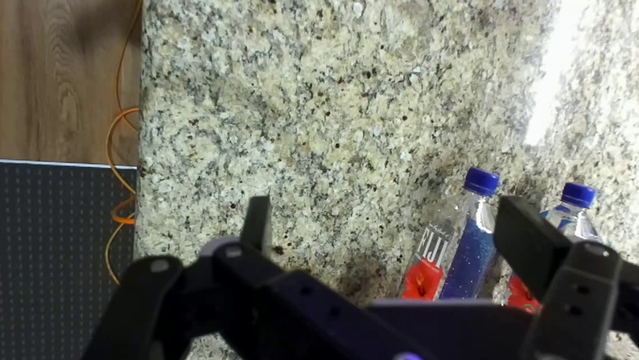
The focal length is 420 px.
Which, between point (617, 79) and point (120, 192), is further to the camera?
point (120, 192)

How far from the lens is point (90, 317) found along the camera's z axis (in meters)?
1.325

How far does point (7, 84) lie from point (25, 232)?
42.2 cm

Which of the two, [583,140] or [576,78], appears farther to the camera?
[583,140]

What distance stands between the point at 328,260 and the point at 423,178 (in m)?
0.133

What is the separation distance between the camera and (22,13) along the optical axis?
105.1 centimetres

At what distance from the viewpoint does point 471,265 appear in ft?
1.386

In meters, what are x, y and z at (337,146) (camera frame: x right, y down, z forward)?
(0.018, -0.033, 0.406)

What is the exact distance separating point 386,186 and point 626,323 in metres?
0.321

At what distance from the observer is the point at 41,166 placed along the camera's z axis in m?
1.162

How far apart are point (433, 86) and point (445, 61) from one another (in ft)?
0.085

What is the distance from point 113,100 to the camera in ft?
3.902

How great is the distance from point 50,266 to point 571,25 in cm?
140.7

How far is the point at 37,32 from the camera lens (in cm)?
107.5

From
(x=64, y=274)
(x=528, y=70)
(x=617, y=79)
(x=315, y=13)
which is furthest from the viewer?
(x=64, y=274)

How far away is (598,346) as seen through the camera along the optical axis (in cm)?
7.4

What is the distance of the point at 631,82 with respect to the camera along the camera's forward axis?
0.494 m

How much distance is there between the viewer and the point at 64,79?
113.0 centimetres

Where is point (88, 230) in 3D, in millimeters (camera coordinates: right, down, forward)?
(-700, 154, 1245)

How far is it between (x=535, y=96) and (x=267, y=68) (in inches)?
11.72

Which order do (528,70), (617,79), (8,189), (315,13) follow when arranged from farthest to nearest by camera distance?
1. (8,189)
2. (617,79)
3. (528,70)
4. (315,13)

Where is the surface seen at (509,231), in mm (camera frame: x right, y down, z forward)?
(68, 19, 151)
